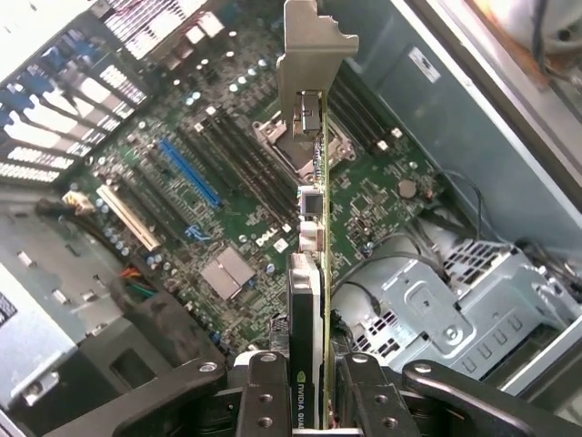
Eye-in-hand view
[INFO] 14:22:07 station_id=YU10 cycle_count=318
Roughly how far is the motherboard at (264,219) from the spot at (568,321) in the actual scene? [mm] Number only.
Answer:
285
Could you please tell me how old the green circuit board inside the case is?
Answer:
I'm afraid I can't tell its age from the photo.
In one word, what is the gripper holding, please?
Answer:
Card
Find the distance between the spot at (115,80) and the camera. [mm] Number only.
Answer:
313
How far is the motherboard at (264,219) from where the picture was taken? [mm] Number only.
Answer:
393
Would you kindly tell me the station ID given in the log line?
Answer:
It's YU10.
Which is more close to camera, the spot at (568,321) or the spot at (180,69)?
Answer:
spot at (568,321)
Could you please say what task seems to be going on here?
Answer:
Installing or removing a graphics card
